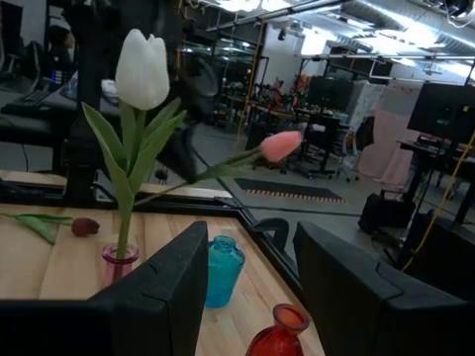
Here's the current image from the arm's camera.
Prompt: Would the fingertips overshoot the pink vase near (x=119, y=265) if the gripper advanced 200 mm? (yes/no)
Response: yes

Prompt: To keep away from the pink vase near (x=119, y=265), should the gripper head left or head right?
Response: right

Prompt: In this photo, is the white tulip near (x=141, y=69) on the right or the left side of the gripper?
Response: left

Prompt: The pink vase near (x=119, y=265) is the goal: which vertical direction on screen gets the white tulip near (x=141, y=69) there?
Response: down

